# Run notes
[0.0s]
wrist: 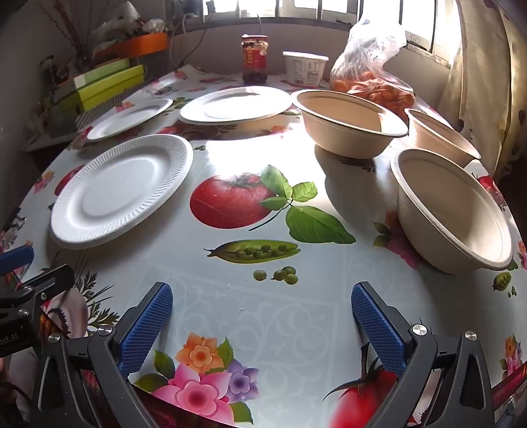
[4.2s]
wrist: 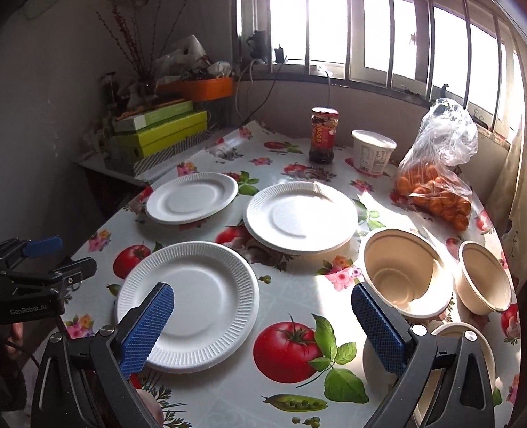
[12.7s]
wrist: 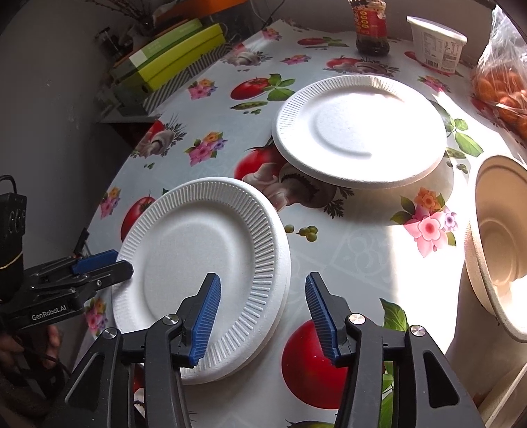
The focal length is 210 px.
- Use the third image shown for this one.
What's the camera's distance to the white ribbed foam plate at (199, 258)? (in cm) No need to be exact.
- 17 centimetres, roughly.
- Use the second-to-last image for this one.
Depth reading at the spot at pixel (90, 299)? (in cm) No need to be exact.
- About 21 centimetres.
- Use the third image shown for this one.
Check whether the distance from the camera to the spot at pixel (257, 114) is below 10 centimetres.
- nope
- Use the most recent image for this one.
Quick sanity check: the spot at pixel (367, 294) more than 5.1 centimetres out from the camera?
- yep
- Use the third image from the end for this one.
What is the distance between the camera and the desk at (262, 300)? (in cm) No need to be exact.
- The camera is 11 centimetres from the desk at (262, 300).
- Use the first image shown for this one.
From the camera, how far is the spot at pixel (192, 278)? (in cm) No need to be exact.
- 12 centimetres, roughly.
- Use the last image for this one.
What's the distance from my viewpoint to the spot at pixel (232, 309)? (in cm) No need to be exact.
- It's 14 centimetres away.
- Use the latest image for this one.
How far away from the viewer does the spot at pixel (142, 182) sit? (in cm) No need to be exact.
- Depth: 26 centimetres.
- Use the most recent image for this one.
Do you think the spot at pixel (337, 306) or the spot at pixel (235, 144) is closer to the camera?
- The spot at pixel (337, 306), it seems.
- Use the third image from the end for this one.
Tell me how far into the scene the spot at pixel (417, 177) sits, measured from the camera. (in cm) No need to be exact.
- Depth: 16 centimetres.
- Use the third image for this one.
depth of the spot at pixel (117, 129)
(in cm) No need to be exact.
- That's 83 centimetres.
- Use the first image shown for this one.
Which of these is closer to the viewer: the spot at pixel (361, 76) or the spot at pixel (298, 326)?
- The spot at pixel (298, 326), it seems.
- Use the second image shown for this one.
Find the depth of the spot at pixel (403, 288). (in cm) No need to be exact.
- 22 centimetres from the camera.
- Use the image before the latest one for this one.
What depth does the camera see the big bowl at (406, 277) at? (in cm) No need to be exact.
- It's about 23 centimetres away.
